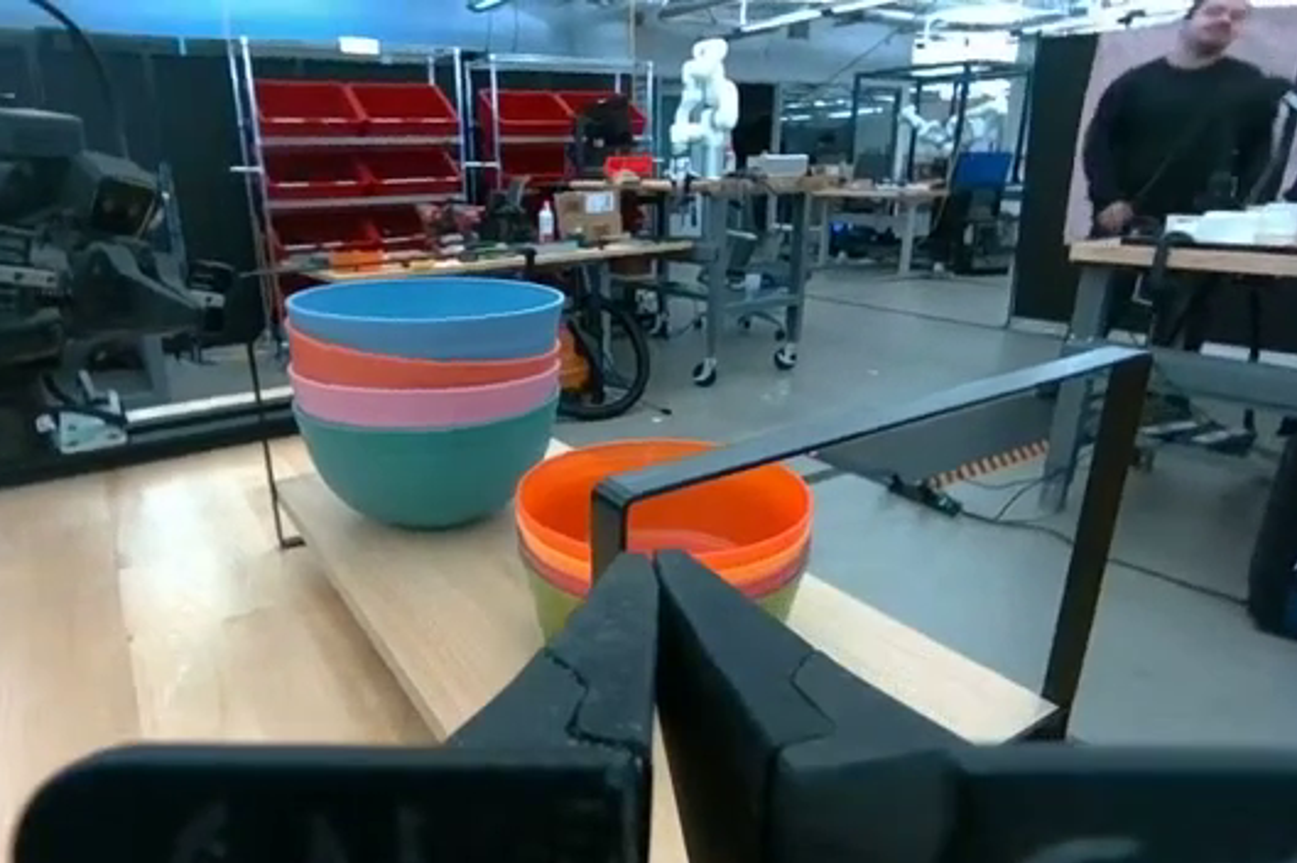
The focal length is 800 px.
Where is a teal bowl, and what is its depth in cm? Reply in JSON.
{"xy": [425, 479], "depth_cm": 39.9}
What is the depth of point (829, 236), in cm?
613.2
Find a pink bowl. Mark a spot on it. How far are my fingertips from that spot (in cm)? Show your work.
Where the fingertips would meet: at (645, 580), depth ≈ 10.9 cm
Pink bowl: at (354, 405), depth ≈ 38.4 cm
Ahead = object depth - fingertip depth = 38.4 - 10.9 = 27.5 cm
Right of the fingertips ≈ -11.4 cm
Down from the fingertips ≈ -3.7 cm
Straight-line distance = √(ahead² + right² + down²) = √(27.5² + (-11.4)² + (-3.7)²) = 30.0 cm
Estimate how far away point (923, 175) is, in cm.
523.6
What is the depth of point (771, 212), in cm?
419.0
